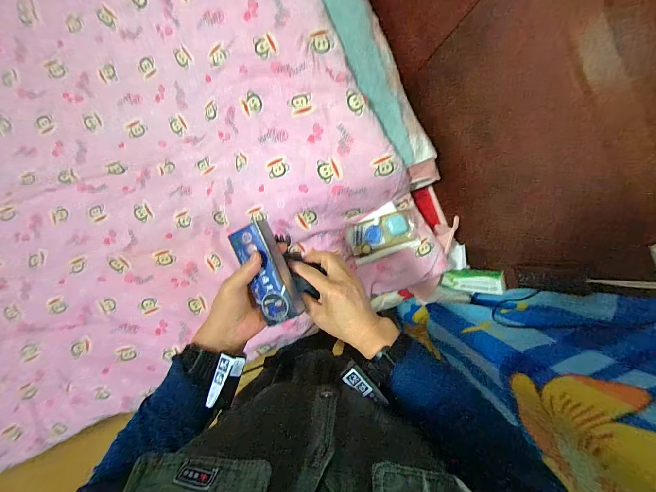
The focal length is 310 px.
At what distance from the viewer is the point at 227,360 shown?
0.375 m

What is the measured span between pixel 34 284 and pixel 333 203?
71.2 cm

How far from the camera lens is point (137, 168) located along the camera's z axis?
778 mm

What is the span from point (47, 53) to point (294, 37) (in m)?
0.611

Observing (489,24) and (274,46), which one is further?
(274,46)

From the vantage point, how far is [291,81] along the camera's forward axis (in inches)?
25.33

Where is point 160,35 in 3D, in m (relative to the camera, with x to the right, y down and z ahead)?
(-0.380, -0.477, 0.701)

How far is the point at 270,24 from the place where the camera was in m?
0.618

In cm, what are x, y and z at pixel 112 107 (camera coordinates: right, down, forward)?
(-54.0, -34.5, 77.2)

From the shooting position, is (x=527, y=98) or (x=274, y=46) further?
(x=274, y=46)

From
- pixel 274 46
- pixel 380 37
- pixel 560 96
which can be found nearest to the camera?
pixel 560 96

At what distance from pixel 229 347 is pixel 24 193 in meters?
0.668

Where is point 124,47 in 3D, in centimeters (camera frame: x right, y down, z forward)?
(-48.8, -47.4, 74.1)

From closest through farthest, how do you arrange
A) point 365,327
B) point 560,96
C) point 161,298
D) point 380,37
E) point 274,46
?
point 365,327 → point 560,96 → point 274,46 → point 380,37 → point 161,298

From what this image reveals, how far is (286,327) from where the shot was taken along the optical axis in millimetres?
776

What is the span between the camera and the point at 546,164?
1.834ft

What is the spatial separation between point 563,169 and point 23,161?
1.124 m

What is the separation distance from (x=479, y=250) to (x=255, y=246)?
55.8 centimetres

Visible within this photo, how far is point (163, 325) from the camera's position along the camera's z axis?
789 mm

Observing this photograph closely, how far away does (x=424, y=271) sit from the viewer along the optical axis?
730 mm

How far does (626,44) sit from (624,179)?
189mm

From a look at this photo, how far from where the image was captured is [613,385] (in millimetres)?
346

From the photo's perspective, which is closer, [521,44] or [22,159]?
[521,44]
